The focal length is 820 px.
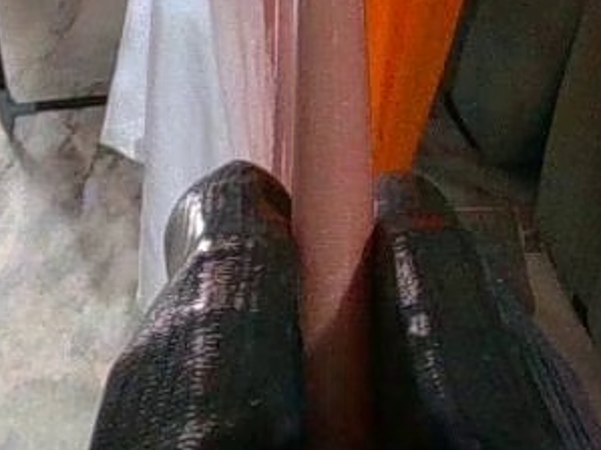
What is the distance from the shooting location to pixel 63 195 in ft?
3.351

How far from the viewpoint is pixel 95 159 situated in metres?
1.070

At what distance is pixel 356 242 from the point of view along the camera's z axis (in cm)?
7.9

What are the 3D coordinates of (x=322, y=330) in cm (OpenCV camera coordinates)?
(0.2, 0.9, 7.4)

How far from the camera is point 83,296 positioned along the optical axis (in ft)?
3.029

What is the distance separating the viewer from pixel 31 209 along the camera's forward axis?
100.2cm

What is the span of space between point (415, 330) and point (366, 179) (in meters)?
0.022

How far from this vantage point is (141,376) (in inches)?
2.40

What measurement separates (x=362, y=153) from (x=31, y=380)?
0.836 metres

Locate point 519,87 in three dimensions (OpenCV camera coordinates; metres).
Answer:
(0.261, -0.165, 0.989)

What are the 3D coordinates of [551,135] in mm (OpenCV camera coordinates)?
(286, -103, 948)

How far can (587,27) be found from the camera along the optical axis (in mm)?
857

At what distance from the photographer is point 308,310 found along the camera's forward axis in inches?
2.96

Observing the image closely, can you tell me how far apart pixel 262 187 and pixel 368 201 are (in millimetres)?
11

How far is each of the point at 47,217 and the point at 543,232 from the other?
0.608 m

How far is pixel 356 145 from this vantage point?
0.084 meters

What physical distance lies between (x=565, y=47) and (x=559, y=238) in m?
0.220
